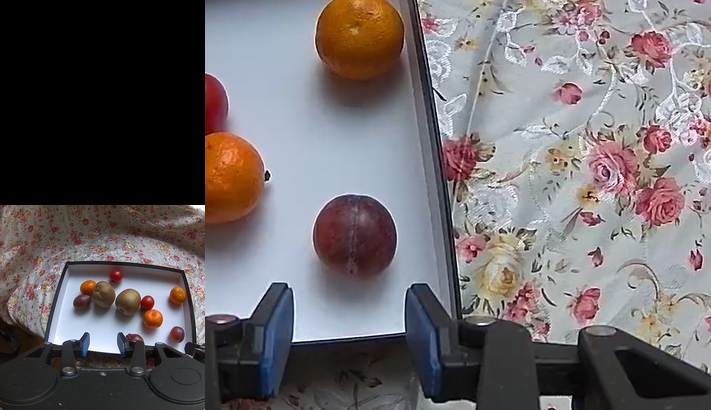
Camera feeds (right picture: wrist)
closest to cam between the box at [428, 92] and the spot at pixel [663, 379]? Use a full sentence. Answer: From the camera's viewpoint, the closer of the box at [428, 92] and the spot at pixel [663, 379] is the spot at pixel [663, 379].
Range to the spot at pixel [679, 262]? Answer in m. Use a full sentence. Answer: The spot at pixel [679, 262] appears at a camera distance of 0.256 m.
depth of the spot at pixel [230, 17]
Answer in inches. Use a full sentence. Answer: From the lens, the spot at pixel [230, 17] is about 10.3 in away.
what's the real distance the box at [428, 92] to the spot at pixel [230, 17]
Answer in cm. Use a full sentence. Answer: The box at [428, 92] and the spot at pixel [230, 17] sit about 12.5 cm from each other.
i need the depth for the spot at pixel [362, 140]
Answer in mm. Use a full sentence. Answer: The z-distance from the camera to the spot at pixel [362, 140] is 255 mm.
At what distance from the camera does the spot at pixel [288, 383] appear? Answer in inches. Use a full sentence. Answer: The z-distance from the camera to the spot at pixel [288, 383] is 9.0 in.
